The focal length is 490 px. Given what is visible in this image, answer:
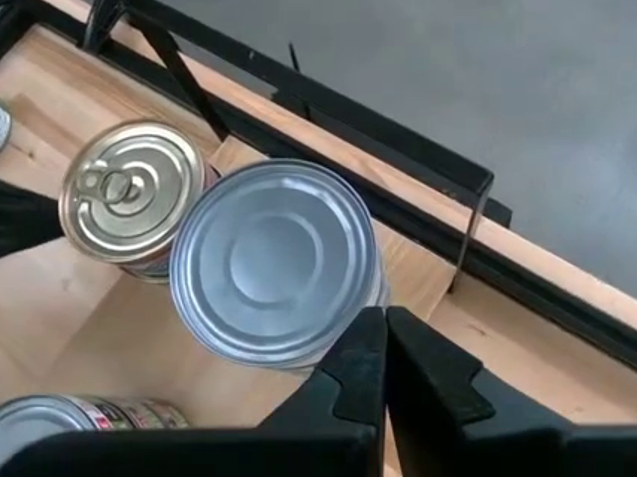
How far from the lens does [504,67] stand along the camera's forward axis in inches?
53.18

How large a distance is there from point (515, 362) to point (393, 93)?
1185mm

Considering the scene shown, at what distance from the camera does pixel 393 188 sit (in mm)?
369

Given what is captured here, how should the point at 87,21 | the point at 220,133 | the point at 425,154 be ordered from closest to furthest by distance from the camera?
1. the point at 425,154
2. the point at 220,133
3. the point at 87,21

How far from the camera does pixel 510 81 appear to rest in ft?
4.376

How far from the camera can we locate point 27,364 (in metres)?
0.395

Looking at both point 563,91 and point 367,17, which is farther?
point 367,17

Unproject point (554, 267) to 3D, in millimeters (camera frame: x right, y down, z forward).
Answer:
(165, 20, 331)

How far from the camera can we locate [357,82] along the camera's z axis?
4.681ft

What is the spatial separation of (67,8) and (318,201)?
0.442m

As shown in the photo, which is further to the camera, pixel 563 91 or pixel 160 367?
pixel 563 91

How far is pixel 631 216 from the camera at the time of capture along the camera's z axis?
115.5cm

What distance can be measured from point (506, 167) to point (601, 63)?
41.7 cm

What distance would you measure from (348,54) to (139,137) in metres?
1.297

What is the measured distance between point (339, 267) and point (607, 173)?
125.9 cm

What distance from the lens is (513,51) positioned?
4.472 feet

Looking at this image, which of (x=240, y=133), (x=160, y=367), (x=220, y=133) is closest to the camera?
(x=160, y=367)

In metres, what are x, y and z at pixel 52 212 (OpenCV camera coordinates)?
(-0.160, -0.016, 0.301)

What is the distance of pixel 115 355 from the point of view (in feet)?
1.097

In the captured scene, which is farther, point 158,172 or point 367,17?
point 367,17

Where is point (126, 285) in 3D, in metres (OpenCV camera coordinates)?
(-0.136, 0.033, 0.350)

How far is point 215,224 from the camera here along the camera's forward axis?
0.207 metres

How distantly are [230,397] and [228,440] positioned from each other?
291 mm
